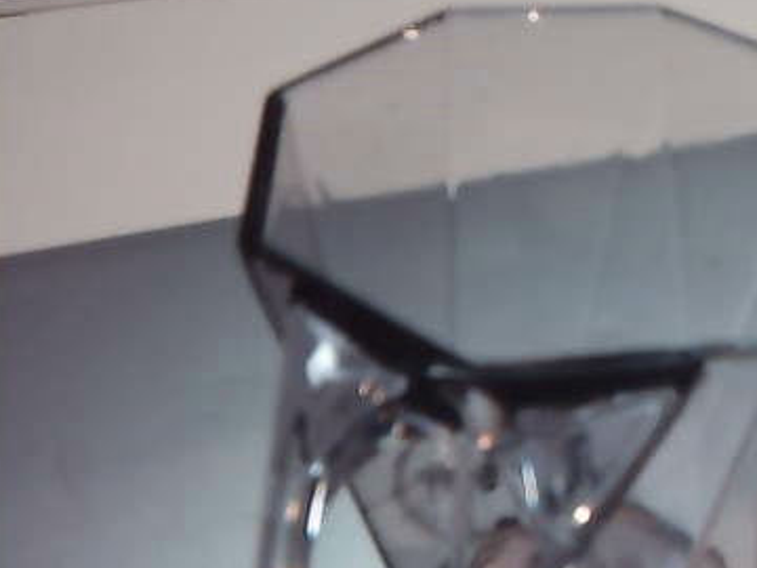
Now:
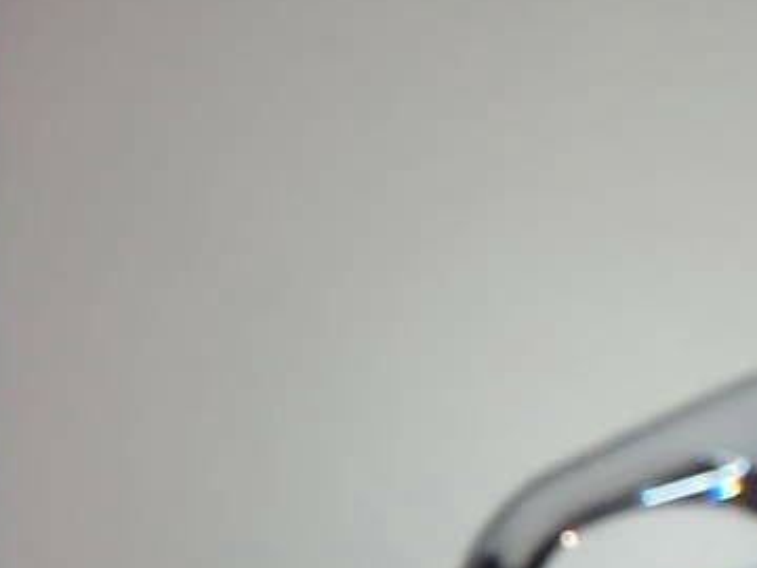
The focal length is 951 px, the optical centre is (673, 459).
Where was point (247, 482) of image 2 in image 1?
out of view
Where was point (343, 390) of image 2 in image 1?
out of view
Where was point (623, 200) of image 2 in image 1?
out of view
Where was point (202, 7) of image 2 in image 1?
out of view
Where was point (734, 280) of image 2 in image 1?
out of view
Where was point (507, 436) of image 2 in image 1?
out of view
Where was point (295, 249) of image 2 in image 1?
out of view
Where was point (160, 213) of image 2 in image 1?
out of view
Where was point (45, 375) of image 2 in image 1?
out of view
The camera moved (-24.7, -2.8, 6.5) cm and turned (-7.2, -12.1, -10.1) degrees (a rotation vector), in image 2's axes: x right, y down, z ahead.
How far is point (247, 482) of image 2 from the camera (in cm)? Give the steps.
Match in image 1: out of view, so can't triangulate
Depth ≈ 17.7 cm
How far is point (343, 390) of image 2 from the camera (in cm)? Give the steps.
Match in image 1: out of view, so can't triangulate
Depth ≈ 18.9 cm
